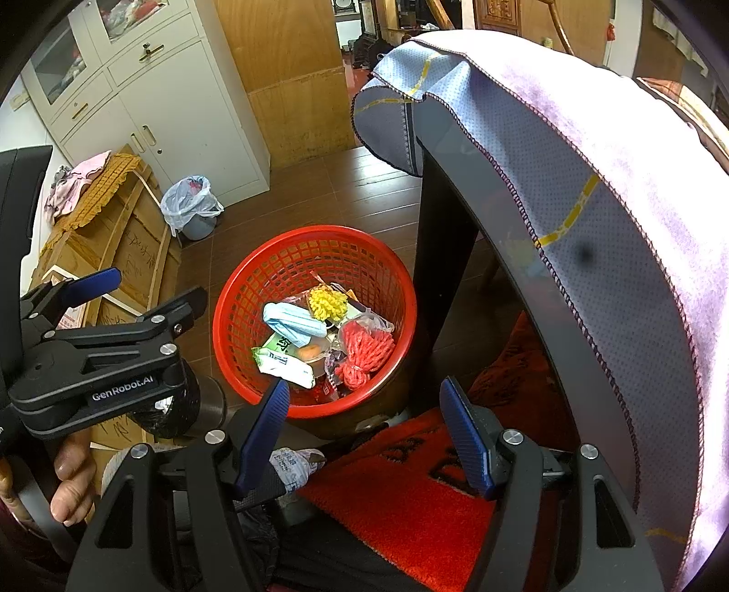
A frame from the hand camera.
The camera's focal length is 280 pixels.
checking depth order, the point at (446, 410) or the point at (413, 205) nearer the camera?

The point at (446, 410)

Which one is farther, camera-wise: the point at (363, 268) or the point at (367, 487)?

The point at (363, 268)

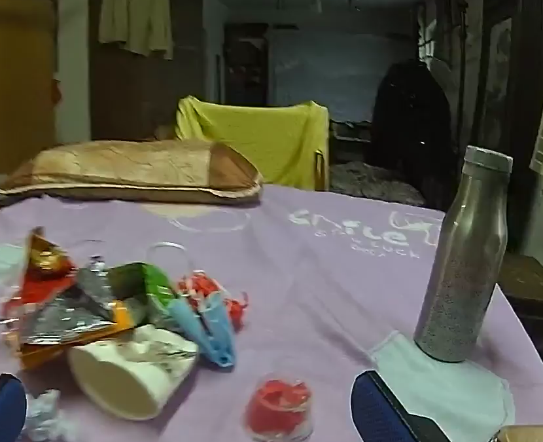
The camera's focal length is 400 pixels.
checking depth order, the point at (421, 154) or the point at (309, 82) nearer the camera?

The point at (421, 154)

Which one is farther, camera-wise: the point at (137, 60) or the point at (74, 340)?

The point at (137, 60)

